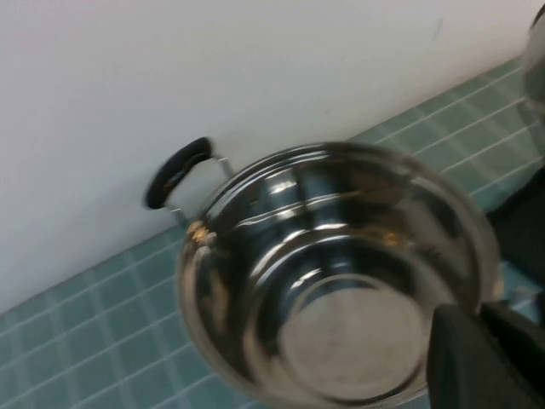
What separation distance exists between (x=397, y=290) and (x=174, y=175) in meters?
0.239

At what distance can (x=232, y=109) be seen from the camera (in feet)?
1.766

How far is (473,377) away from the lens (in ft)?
0.264

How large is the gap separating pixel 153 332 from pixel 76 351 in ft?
0.287

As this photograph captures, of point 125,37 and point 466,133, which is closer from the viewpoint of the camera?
point 125,37

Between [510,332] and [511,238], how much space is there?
1.527ft

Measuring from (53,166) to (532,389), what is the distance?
497 millimetres

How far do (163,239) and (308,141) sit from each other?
0.212 metres

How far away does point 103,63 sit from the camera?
44.8 cm

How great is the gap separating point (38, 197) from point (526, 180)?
51.1 centimetres

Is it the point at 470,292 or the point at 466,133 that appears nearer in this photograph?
the point at 470,292

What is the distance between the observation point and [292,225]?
0.513m

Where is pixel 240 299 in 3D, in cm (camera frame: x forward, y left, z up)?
(48.2, 2.7, -8.3)

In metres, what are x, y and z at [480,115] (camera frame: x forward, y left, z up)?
(0.632, -0.258, 0.117)

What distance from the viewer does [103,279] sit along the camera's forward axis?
606 mm

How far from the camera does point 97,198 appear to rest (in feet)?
1.815

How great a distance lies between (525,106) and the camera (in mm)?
614

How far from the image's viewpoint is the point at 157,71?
0.472m

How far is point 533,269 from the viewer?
0.489m

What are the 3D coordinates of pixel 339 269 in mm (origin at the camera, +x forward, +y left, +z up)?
(526, -72, -60)
